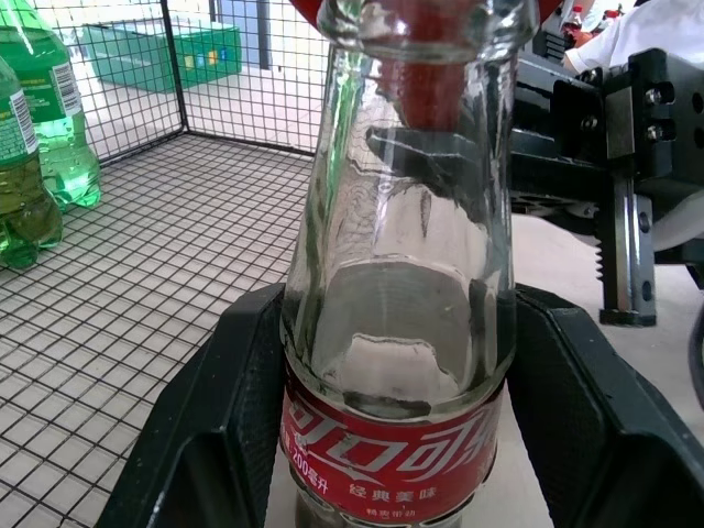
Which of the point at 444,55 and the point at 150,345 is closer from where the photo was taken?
the point at 444,55

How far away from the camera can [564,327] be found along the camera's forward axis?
2.83 inches

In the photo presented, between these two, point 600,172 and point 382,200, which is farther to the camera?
point 600,172

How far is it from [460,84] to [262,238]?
0.255 meters

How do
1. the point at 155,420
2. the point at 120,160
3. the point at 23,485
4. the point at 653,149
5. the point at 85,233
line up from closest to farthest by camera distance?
the point at 155,420 < the point at 653,149 < the point at 23,485 < the point at 85,233 < the point at 120,160

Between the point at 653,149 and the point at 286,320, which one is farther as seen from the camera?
the point at 653,149

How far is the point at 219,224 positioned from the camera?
320 mm

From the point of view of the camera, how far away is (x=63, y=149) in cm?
28.5

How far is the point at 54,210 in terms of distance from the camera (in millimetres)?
264

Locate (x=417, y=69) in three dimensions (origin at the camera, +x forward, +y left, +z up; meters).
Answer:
(0.064, -0.010, 0.028)

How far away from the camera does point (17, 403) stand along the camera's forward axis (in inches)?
7.25

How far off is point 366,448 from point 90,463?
0.477 ft

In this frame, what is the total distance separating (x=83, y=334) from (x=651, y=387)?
24.1 centimetres

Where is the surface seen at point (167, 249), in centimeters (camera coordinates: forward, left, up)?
(29.0, 12.3, 0.9)

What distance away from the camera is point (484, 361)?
0.074 meters

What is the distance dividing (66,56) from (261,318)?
290 millimetres

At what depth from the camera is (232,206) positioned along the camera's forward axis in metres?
0.344

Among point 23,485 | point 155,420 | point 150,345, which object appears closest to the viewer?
point 155,420

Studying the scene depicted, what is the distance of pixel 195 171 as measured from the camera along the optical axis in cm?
39.5

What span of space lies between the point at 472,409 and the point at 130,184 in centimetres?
36.4

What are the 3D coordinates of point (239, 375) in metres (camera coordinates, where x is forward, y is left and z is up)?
(0.064, 0.017, -0.017)

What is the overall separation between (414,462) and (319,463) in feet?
0.059

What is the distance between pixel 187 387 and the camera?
6.5 cm
